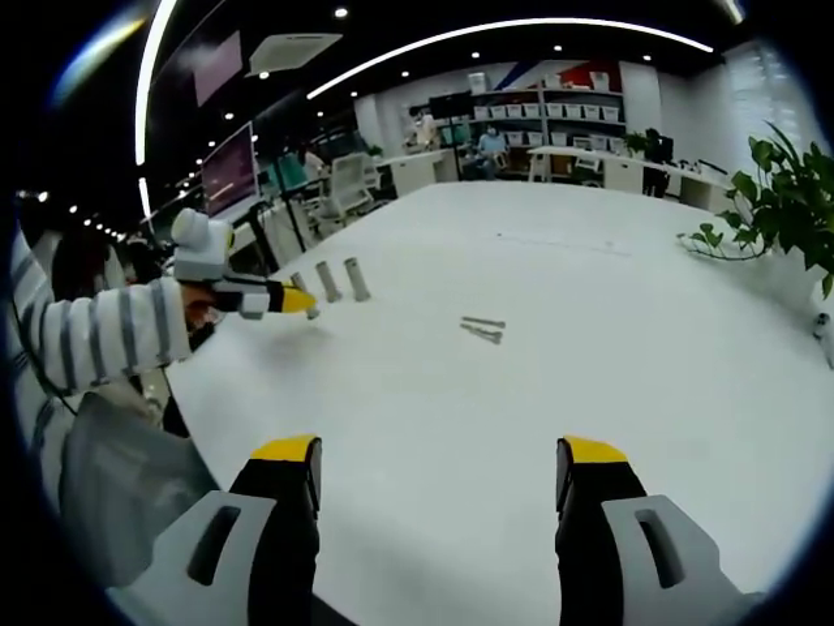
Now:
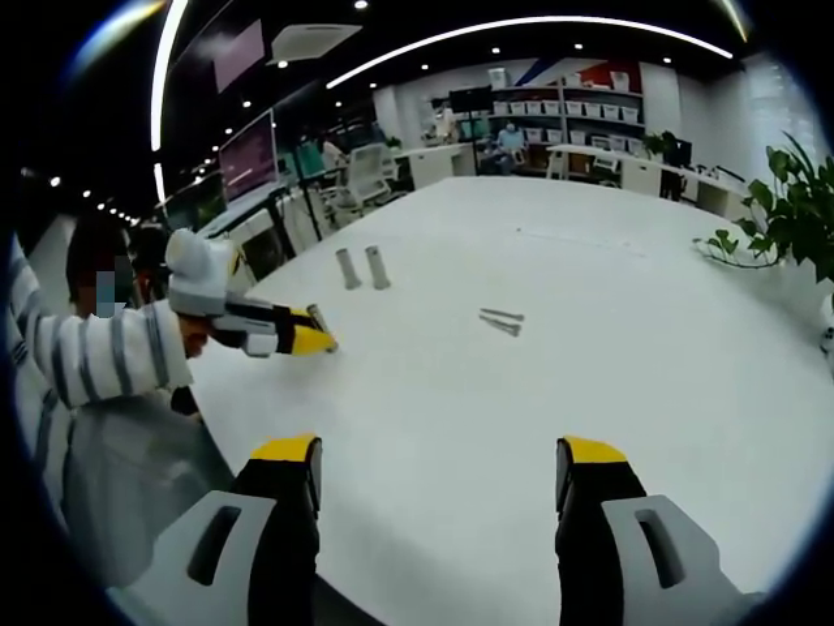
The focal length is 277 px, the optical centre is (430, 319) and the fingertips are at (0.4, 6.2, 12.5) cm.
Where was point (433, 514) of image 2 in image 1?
[425, 522]
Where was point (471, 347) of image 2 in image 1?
[455, 355]
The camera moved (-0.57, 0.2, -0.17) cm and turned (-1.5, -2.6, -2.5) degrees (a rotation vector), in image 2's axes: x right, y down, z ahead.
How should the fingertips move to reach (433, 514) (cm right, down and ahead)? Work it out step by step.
Match in image 1: (425, 522)
Lens distortion: too large to triangulate
Estimated depth ~ 16.0 cm
Right of the camera ~ 0.2 cm
Down from the camera ~ 13.8 cm
Offset = (right, down, depth) - fingertips = (0.2, 13.8, 16.0) - (0.4, 6.2, 12.5) = (-0.2, 7.6, 3.5) cm
Between the fingers? no
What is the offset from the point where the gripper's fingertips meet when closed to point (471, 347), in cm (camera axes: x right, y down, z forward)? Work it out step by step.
Match in image 1: (455, 355)
Lens distortion: small
Without the rotation = (455, 355) rotated by (1.5, 2.6, 2.5) degrees = (466, 349)
Shift in x = 466 - 471 = -5 px, too small to triangulate
Estimated depth ~ 28.7 cm
Right of the camera = (x - centre x) * depth / focal length = (471 - 430) * 28.7 / 277 = 4.2 cm
Down from the camera = (y - centre y) * depth / focal length = (347 - 319) * 28.7 / 277 = 2.9 cm
Offset = (right, down, depth) - fingertips = (4.2, 2.9, 28.7) - (0.4, 6.2, 12.5) = (3.8, -3.3, 16.2) cm
Between the fingers? no
